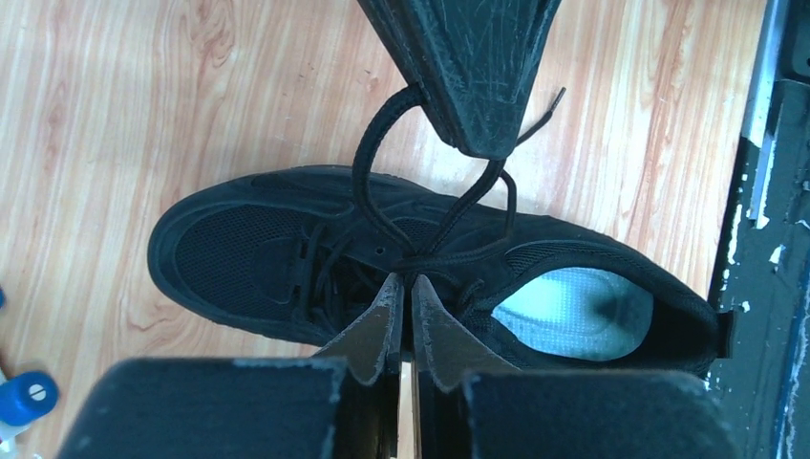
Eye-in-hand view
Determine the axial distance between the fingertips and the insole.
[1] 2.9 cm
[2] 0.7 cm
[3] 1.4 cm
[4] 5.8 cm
1
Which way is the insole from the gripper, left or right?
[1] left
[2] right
2
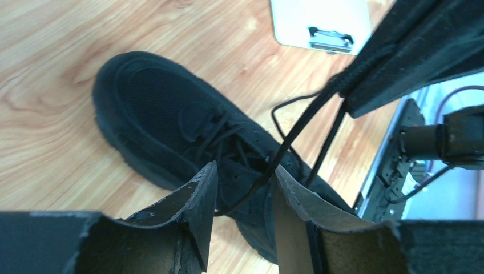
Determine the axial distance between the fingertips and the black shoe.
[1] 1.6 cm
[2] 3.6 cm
2
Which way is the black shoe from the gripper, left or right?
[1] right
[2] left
2
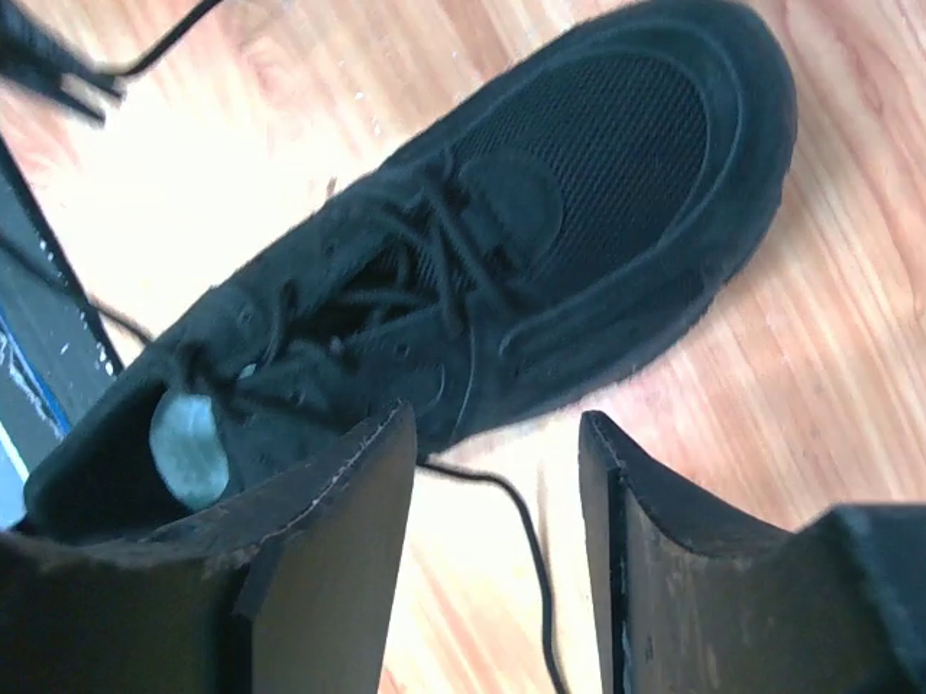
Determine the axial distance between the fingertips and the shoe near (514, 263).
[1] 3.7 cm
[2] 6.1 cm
1
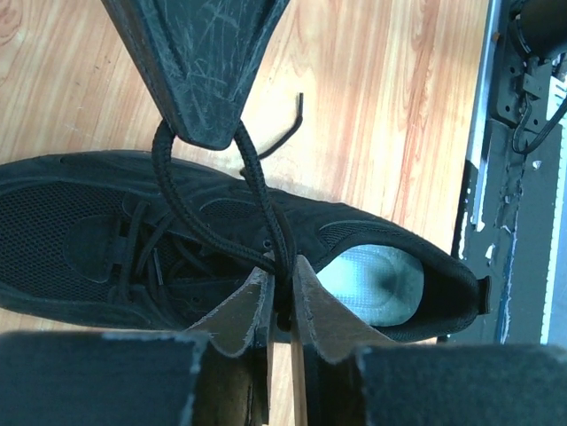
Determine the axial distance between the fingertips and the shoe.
1.8 cm
